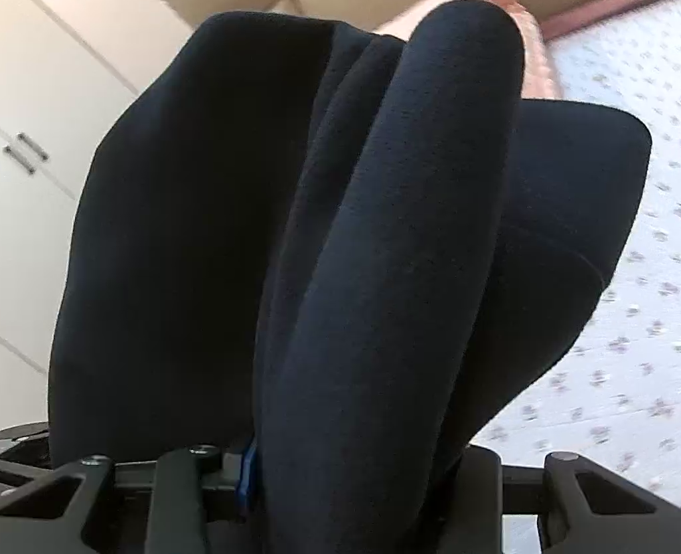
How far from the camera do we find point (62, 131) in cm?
128.8

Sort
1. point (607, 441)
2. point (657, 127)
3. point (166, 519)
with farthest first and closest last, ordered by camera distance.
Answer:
1. point (657, 127)
2. point (607, 441)
3. point (166, 519)

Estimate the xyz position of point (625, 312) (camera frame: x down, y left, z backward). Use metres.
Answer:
(0.027, -0.238, -0.359)

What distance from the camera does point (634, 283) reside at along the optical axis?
1.208 feet

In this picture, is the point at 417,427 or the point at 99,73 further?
the point at 99,73

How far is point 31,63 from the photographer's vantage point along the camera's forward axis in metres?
1.226

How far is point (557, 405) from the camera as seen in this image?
0.352 m

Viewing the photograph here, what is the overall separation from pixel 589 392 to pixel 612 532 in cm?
32.7

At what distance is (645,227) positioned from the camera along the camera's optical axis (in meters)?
0.394

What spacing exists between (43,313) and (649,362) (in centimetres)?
135.1

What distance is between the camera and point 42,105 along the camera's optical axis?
1.245 m

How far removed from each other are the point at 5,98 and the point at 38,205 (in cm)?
37.0

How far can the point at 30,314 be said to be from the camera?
1.138m

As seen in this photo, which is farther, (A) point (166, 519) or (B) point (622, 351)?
(B) point (622, 351)

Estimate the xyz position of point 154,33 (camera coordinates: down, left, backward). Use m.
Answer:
(-0.776, 0.579, -1.333)

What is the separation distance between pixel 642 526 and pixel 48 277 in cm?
142.9

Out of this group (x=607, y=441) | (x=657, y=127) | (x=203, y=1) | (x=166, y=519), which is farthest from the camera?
(x=203, y=1)

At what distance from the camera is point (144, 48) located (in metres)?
1.387

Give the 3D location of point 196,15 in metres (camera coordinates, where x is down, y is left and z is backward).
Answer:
(-0.667, 0.361, -1.080)

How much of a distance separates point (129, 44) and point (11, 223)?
70.1 cm

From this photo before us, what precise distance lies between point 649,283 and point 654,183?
132 millimetres

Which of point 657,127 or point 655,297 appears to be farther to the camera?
point 657,127

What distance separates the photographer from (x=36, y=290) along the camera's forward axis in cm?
116.5
